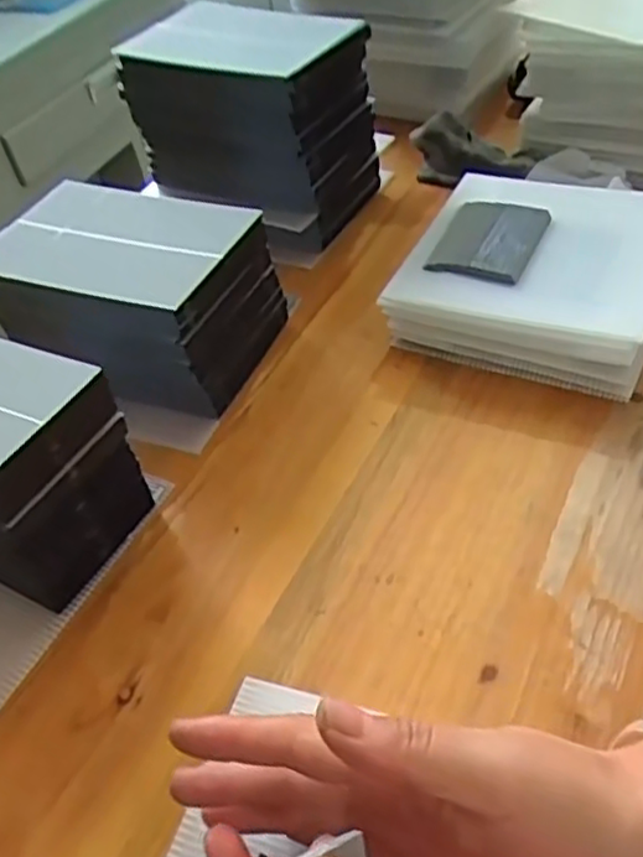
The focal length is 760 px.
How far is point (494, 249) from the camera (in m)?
0.50
